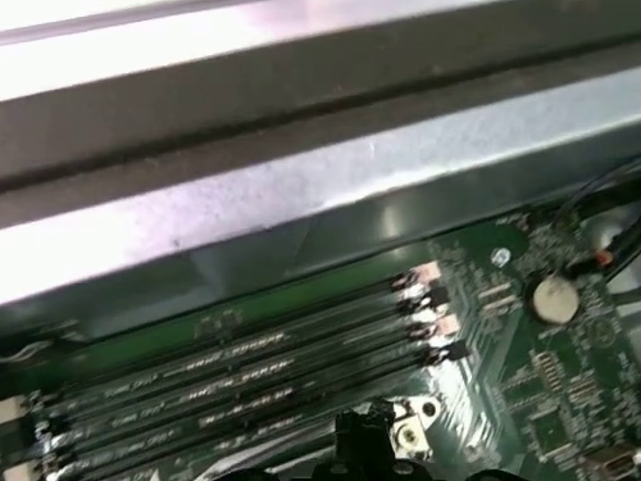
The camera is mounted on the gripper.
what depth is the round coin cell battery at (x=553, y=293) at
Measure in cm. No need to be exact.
~21 cm
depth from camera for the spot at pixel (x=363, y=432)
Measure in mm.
~129 mm
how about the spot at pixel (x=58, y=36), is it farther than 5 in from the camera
yes
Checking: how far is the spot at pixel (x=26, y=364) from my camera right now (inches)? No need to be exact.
~7 in
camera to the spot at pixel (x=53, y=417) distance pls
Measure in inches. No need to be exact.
~7 in
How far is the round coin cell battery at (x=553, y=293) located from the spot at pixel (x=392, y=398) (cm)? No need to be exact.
~8 cm
